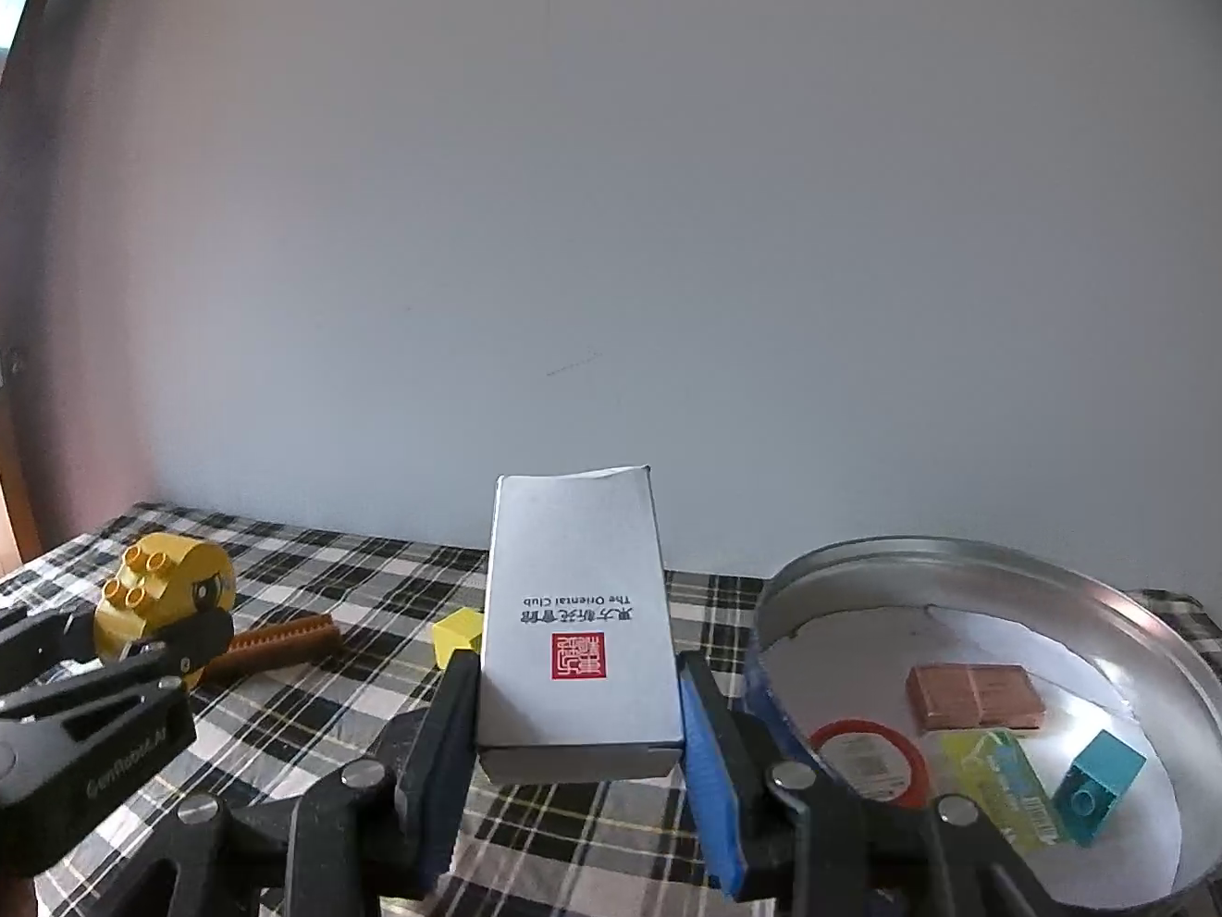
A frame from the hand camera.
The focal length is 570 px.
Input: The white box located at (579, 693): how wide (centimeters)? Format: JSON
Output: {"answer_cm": 3.9}
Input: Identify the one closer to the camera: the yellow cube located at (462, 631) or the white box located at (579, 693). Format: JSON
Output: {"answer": "white box"}
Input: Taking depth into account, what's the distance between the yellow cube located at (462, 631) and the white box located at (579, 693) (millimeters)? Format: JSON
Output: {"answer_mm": 184}
